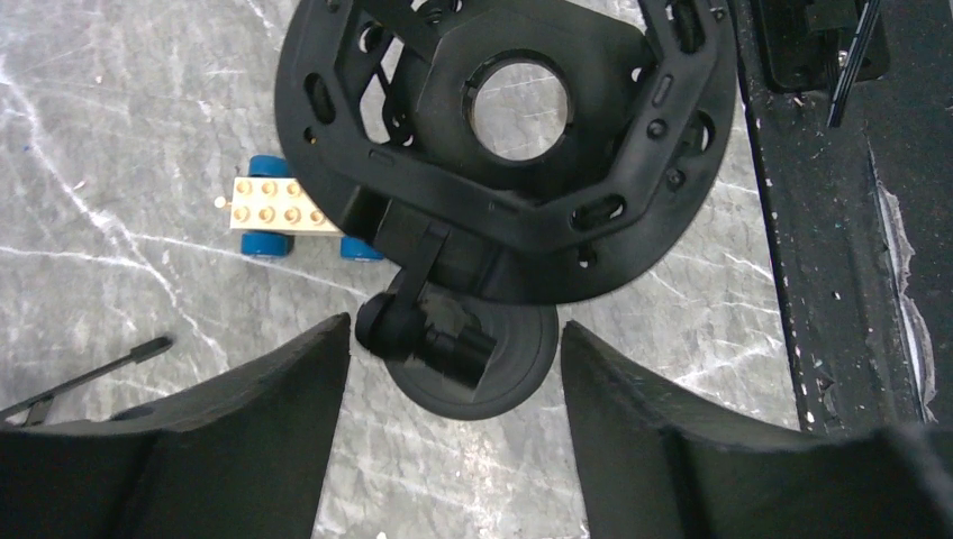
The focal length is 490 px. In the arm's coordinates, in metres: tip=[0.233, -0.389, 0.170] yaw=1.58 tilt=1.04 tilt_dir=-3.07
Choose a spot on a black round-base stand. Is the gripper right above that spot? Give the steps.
Black round-base stand: pixel (520, 326)
Going straight down, the gripper lands at: (455, 329)
Error right in the image ≈ 0.018 m
Error up in the image ≈ 0.007 m
Image right, in the arm's axes = (cos(yaw), sin(yaw)) = (cos(1.58), sin(1.58)) = (-0.009, 1.000)
Image up, in the arm's axes = (-sin(yaw), cos(yaw)) = (-1.000, -0.009)
Move = error right × image right + error up × image up = 0.018 × (-0.009, 1.000) + 0.007 × (-1.000, -0.009) = (-0.007, 0.018) m
Goal = tip + move = (0.233, -0.389) + (-0.007, 0.018) = (0.226, -0.371) m
Length of the move = √((-0.007)² + 0.018²) = 0.019 m
Lined up (within 0.02 m)? 0.019 < 0.02, so yes
